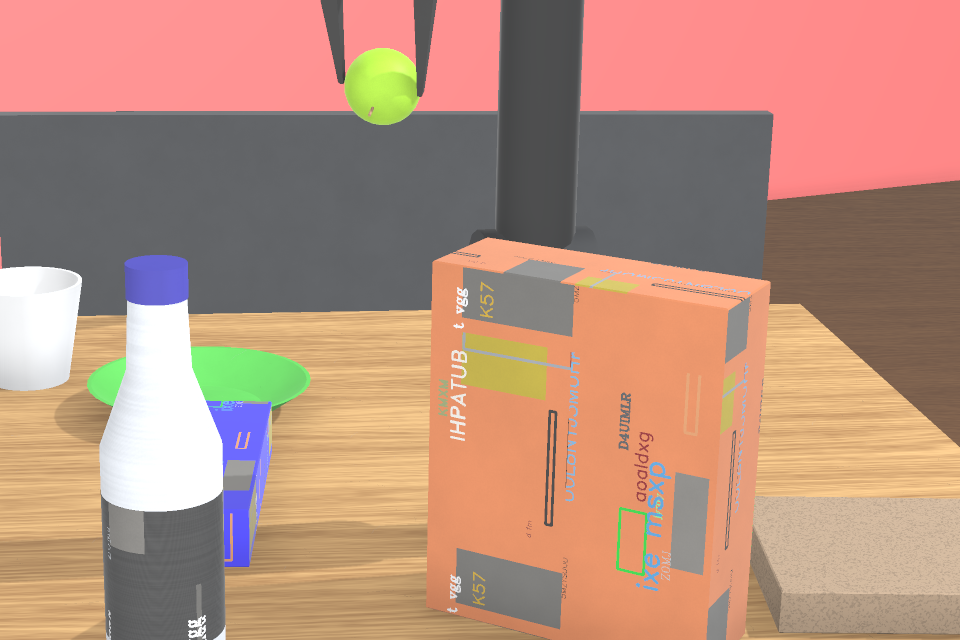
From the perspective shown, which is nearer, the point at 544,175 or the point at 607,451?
the point at 607,451

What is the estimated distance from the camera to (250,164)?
5.651 feet

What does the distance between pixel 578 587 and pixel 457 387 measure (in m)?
0.127

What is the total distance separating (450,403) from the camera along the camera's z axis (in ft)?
3.295

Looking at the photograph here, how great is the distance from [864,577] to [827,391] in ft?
1.345

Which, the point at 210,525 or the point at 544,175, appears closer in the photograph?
the point at 210,525

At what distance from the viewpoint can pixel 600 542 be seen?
980mm

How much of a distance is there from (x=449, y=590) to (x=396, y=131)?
776mm

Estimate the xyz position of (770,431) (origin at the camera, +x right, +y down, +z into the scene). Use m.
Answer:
(0.214, 0.082, 1.345)

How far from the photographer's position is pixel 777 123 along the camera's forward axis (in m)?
5.268

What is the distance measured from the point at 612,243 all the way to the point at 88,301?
1.675 ft

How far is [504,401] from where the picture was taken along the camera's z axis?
0.987 m

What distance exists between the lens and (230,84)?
444.1 centimetres

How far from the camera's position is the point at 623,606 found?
98.3cm

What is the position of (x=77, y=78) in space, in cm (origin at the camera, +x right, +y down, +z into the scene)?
(-94.0, -56.4, 425.8)

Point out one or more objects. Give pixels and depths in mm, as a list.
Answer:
- box (592, 443): 968 mm
- cup (37, 326): 1370 mm

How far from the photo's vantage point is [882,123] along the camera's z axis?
5.455 m
